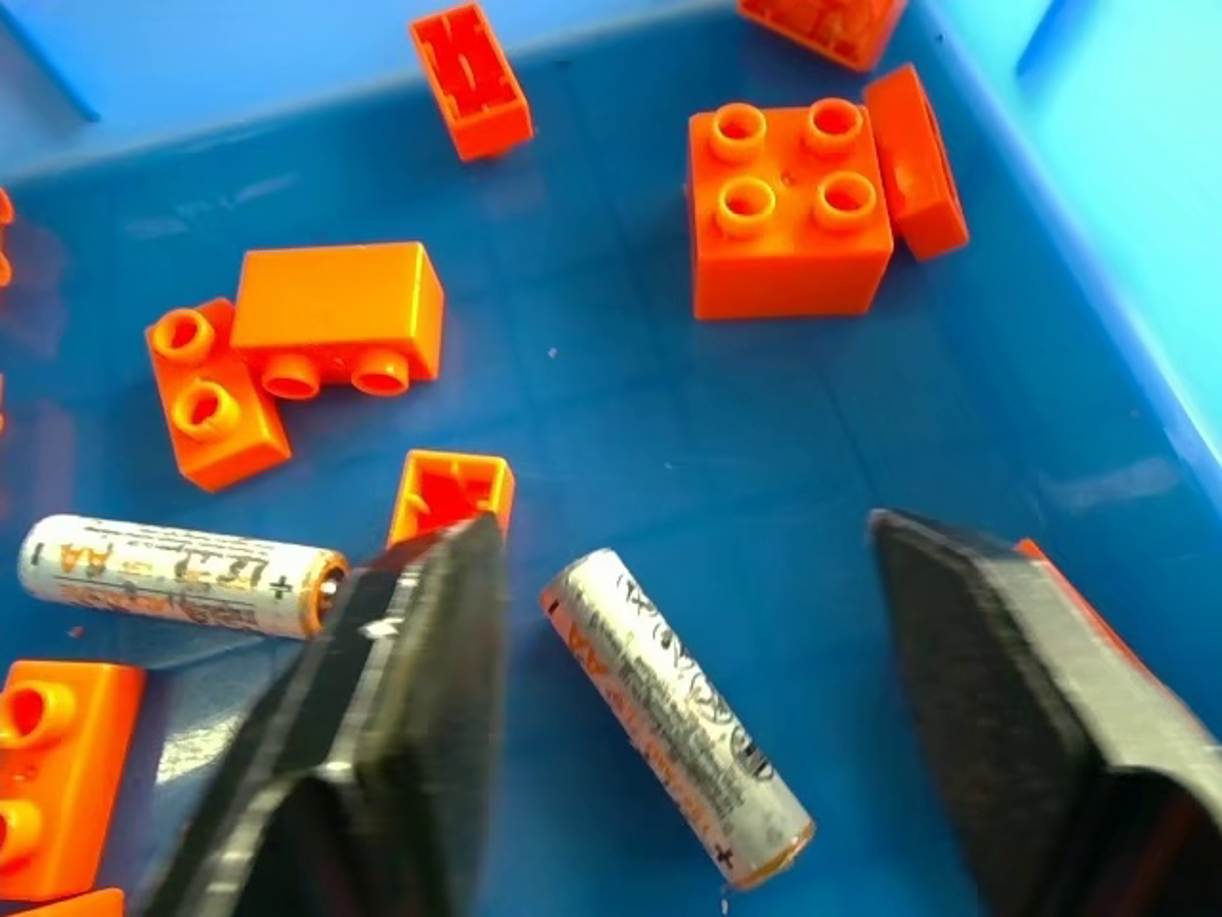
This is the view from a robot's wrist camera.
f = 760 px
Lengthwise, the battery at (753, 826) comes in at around 2 inches.
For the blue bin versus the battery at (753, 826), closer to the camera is the battery.
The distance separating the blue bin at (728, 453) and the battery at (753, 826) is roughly 2 inches.
